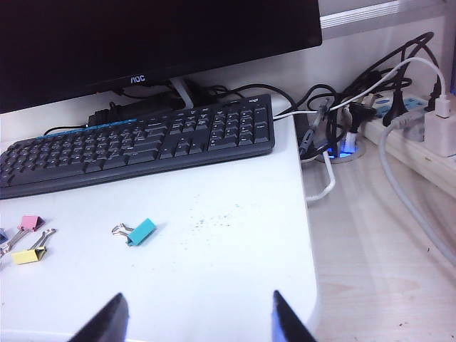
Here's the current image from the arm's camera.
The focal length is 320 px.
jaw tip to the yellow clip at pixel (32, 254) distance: 28.1 cm
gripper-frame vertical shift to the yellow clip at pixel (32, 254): down by 14.7 cm
